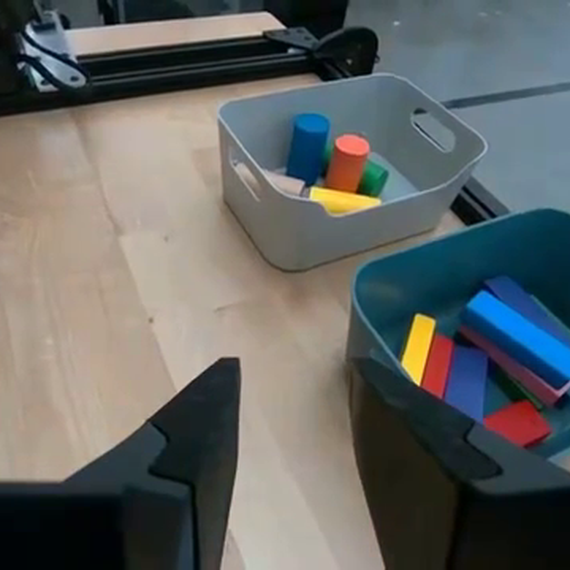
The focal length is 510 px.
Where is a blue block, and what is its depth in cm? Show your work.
Pixel: (547, 357)
Endpoints: (510, 355), (533, 325)
Apparent span = √((533 − 510)² + (355 − 325)²) = 38 px
True span ≈ 2.5 cm
Depth = focal length × true span / apparent span = 510 × 2.5 / 38 = 33.6 cm
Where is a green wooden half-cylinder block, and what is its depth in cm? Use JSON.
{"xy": [374, 174], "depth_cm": 45.8}
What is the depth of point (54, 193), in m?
0.449
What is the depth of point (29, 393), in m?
0.322
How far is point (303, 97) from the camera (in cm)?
45.3
